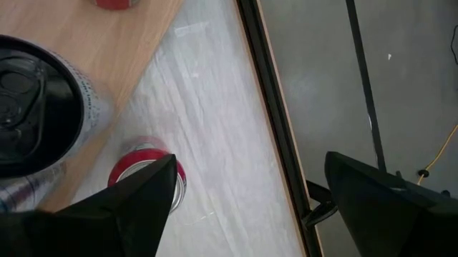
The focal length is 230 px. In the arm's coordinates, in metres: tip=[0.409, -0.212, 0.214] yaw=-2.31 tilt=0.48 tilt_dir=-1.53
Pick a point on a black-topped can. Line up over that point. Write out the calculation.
Black-topped can: at (36, 113)
Spot straight below the gripper: (180, 137)
Gap right in the image ≈ -0.090 m
Gap up in the image ≈ 0.025 m
Image right, in the arm's axes = (cos(yaw), sin(yaw)) = (cos(-2.31), sin(-2.31)) = (-0.674, -0.739)
Image up, in the arm's axes = (-sin(yaw), cos(yaw)) = (0.739, -0.674)
Move = gap right × image right + gap up × image up = -0.090 × (-0.674, -0.739) + 0.025 × (0.739, -0.674) = (0.079, 0.050) m
New position = tip + move = (0.409, -0.212) + (0.079, 0.050) = (0.488, -0.162) m
Distance to move = √(0.079² + 0.050²) = 0.093 m
Lined up already (within 0.02 m)? 0.093 ≥ 0.02, so no
